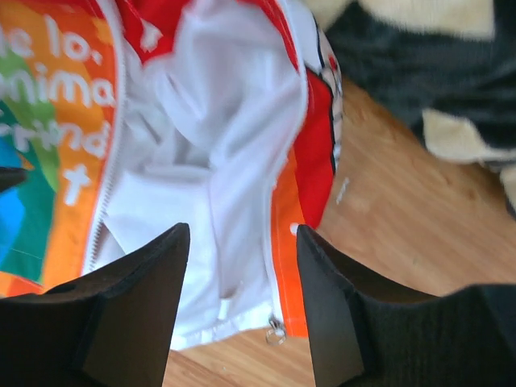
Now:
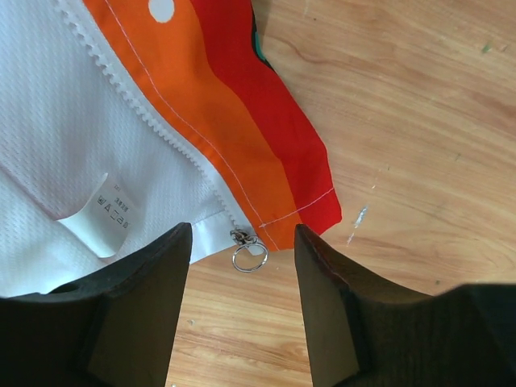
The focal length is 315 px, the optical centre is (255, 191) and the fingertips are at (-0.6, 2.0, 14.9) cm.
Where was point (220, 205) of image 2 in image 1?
[271, 301]
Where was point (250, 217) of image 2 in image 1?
[283, 311]
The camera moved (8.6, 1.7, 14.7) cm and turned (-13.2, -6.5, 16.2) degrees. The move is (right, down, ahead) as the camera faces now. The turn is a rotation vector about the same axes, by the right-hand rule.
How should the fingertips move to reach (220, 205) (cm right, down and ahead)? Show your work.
Match in image 1: (271, 301)
Lens distortion: small
Without the rotation = (271, 301) rotated by (13.2, 6.5, -16.2) degrees = (324, 213)
Parallax in x = 324 − 220 = 104 px
Pixels from centre = 324 − 255 = 69 px
Depth = (focal length × move right − pixels from centre × move ahead) / parallax = (315 × 8.6 − 69 × 14.7) / 104 = (2709 − 1014.3) / 104 = 1694.7 / 104 = 16.3 cm
Right of the camera = (x − centre x) × depth / focal length = (220 − 255) × 16.3 / 315 = -1.8 cm
Down from the camera = (y − centre y) × depth / focal length = (205 − 191) × 16.3 / 315 = 0.7 cm
Offset = (right, down, depth) − fingertips = (-1.8, 0.7, 16.3) − (-0.6, 2.0, 14.9) = (-1.2, -1.3, 1.4) cm
Between the fingers? no
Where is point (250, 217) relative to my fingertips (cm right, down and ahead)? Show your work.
Match in image 1: (283, 311)
Lens distortion: small
Without the rotation = (283, 311) rotated by (13.2, 6.5, -16.2) degrees = (338, 219)
Parallax in x = 338 − 250 = 88 px
Pixels from centre = 338 − 255 = 83 px
Depth = (focal length × move right − pixels from centre × move ahead) / parallax = (315 × 8.6 − 83 × 14.7) / 88 = (2709 − 1220.1) / 88 = 1488.9 / 88 = 16.9 cm
Right of the camera = (x − centre x) × depth / focal length = (250 − 255) × 16.9 / 315 = -0.3 cm
Down from the camera = (y − centre y) × depth / focal length = (217 − 191) × 16.9 / 315 = 1.4 cm
Offset = (right, down, depth) − fingertips = (-0.3, 1.4, 16.9) − (-0.6, 2.0, 14.9) = (0.3, -0.6, 2.0) cm
Between the fingers? no
